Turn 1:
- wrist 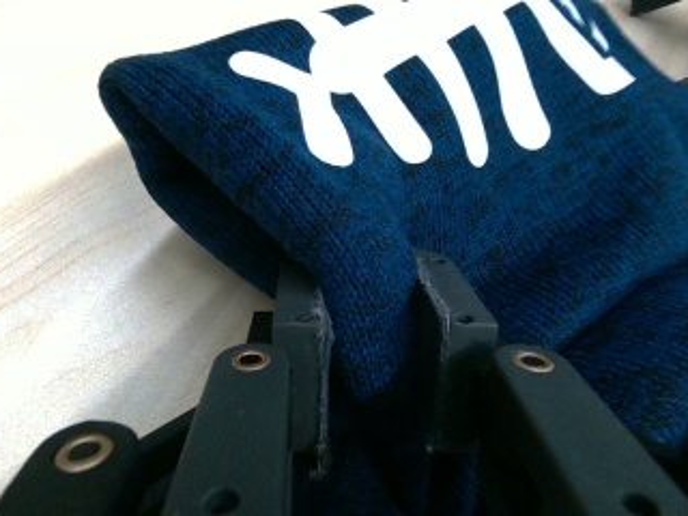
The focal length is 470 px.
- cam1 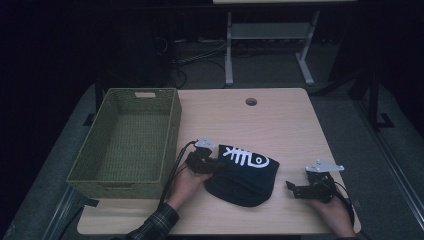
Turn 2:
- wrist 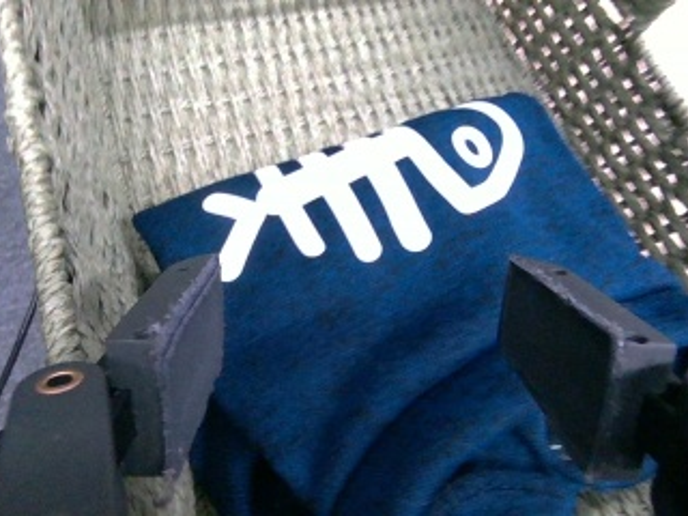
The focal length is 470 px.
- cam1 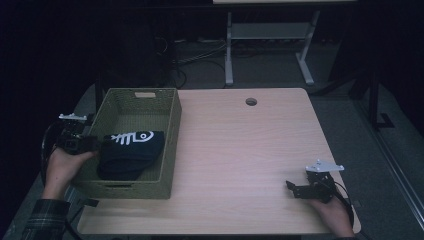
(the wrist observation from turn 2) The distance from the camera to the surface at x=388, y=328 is 206 mm.
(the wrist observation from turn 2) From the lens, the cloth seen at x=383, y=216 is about 226 mm away.
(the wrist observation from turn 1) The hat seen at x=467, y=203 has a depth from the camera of 123 mm.
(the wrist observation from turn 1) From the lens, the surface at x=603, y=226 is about 126 mm away.
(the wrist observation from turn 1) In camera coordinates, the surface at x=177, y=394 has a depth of 108 mm.
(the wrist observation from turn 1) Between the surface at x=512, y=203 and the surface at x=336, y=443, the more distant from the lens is the surface at x=512, y=203.
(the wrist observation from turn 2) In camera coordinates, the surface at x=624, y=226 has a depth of 245 mm.
